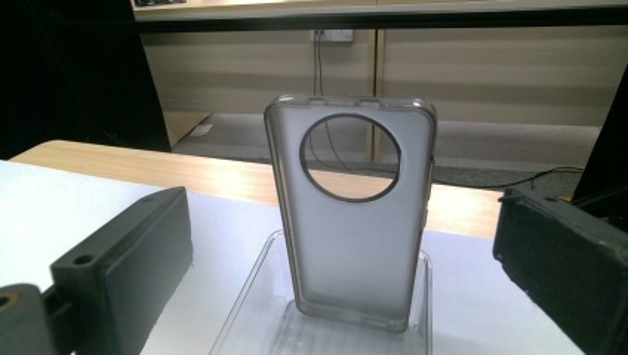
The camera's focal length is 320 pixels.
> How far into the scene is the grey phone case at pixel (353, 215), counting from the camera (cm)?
About 18.2 cm
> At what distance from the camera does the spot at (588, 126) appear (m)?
About 1.253 m
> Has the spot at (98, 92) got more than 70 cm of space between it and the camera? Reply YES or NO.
YES
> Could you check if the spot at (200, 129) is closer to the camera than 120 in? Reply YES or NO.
YES
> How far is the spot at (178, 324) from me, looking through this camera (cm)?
About 24.0 cm
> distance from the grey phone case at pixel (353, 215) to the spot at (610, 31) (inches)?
About 54.5 in
